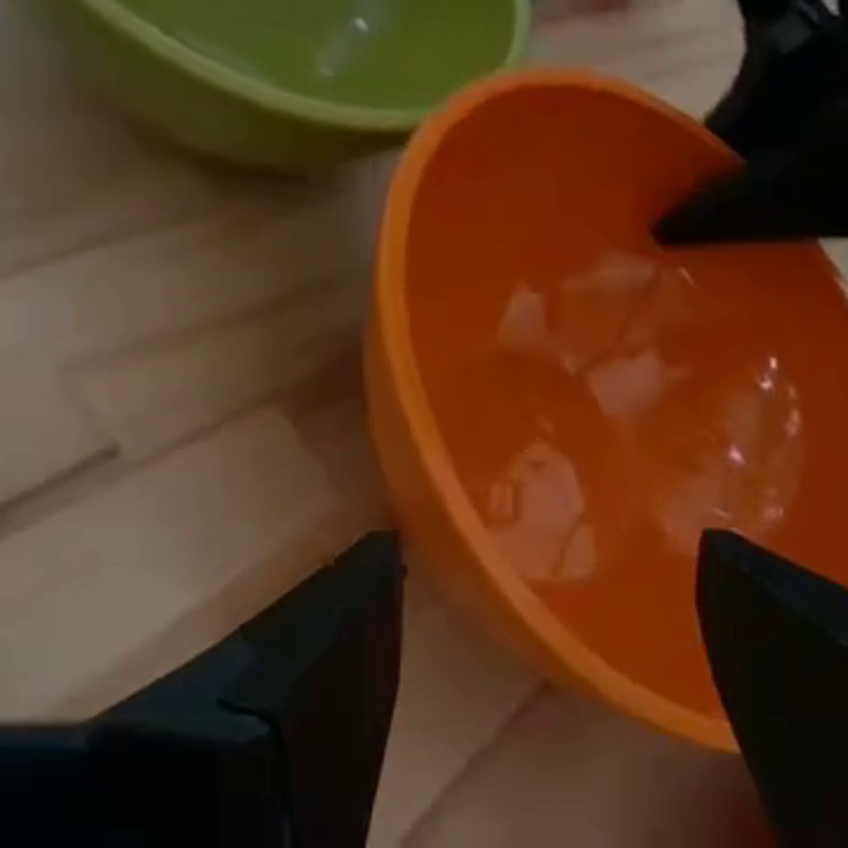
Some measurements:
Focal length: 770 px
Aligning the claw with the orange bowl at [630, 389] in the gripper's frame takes 5 centimetres to the right and 4 centimetres down.
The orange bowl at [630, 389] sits 21 centimetres from the gripper's fingertips.
